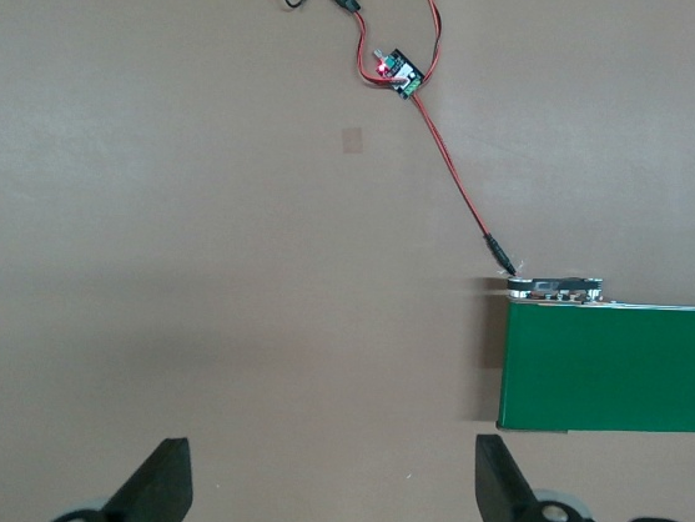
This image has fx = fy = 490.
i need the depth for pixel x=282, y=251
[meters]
Along the camera's viewing axis, pixel x=282, y=251 is 0.60 m out.
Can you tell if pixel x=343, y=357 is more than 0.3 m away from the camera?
Yes.
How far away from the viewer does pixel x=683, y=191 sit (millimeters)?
From the lens, pixel x=683, y=191 is about 586 mm away.
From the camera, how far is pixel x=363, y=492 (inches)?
From the lens, pixel x=363, y=492 is about 25 in away.
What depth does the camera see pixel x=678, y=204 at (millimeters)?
Looking through the camera, pixel x=678, y=204 is about 588 mm away.
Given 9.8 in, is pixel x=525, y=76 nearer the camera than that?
No.
